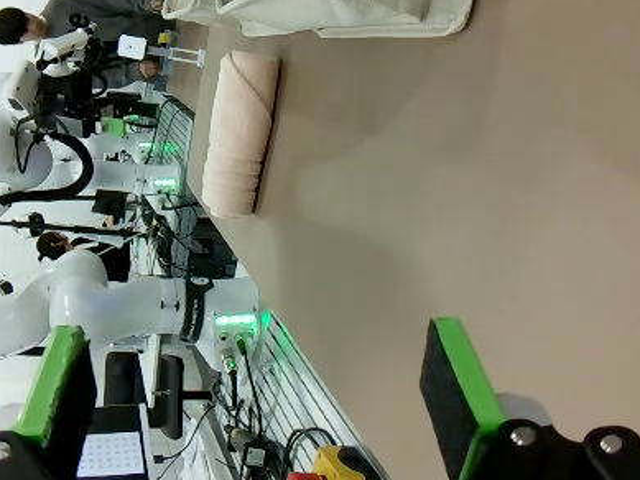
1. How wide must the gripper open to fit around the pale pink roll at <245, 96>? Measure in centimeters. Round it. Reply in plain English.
The span of the pale pink roll at <245, 96> from edge to edge is 7 cm.
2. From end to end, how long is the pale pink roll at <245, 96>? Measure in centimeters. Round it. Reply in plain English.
Measured along its longest side, the pale pink roll at <245, 96> is about 21 cm.
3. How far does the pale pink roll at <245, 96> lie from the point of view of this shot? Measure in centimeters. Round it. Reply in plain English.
The camera depth at the pale pink roll at <245, 96> is 72 cm.
